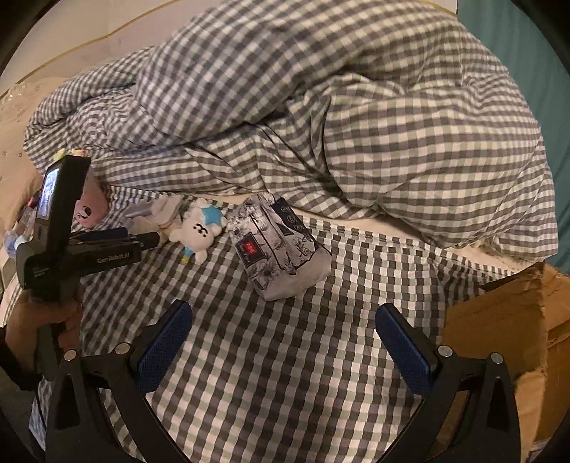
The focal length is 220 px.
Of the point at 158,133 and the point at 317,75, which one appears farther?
the point at 158,133

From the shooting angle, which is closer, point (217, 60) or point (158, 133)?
point (217, 60)

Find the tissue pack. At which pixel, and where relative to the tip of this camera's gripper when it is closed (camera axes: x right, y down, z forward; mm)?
(278, 245), offset (-8, -29, 112)

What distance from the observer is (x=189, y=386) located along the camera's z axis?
0.545 ft

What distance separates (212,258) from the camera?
0.26 m

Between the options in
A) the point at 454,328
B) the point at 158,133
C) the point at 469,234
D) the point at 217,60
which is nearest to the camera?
the point at 454,328

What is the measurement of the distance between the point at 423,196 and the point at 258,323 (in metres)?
0.22

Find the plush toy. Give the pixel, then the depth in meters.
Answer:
(198, 231), 0.245 meters

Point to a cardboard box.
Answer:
(506, 327)

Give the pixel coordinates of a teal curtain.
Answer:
[517, 32]

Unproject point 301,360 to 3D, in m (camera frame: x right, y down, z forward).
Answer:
(0.016, 0.117, 0.188)

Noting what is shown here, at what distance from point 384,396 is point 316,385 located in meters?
0.07

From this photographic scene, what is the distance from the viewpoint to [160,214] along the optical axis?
268 millimetres

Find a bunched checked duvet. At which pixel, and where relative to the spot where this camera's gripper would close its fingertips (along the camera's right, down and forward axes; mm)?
(321, 106), offset (37, -177, 72)

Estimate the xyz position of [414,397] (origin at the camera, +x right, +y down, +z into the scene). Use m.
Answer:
(0.131, 0.160, 0.149)

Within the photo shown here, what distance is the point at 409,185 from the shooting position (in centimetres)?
20.4

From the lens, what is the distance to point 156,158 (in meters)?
0.31

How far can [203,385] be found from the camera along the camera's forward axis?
169 millimetres

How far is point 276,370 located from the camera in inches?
7.19

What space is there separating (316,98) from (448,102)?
0.494 feet

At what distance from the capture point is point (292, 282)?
219 mm

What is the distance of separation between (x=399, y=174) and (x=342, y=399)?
0.761 ft
